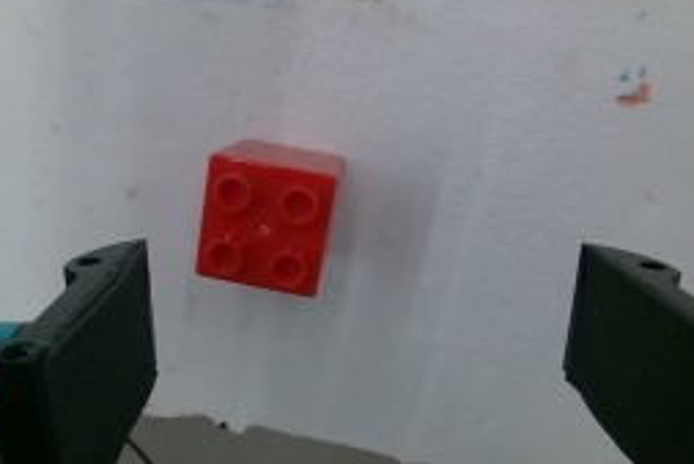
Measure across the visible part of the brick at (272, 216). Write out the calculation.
Actual size ≈ 3.1 cm
Opposite edges: (203, 202), (326, 227)
Size in the image = √((326 − 203)² + (227 − 202)²) = 126 px
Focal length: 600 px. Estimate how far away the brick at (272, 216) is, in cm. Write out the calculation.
Distance from the camera = focal length × actual size / size in the image = 600 × 3.1 / 126 = 14.8 cm
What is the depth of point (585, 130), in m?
0.169
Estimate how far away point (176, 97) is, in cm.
17.9
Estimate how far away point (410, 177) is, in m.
0.178
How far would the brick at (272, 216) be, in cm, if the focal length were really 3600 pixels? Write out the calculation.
Distance from the camera = focal length × actual size / size in the image = 3600 × 3.1 / 126 = 88.6 cm
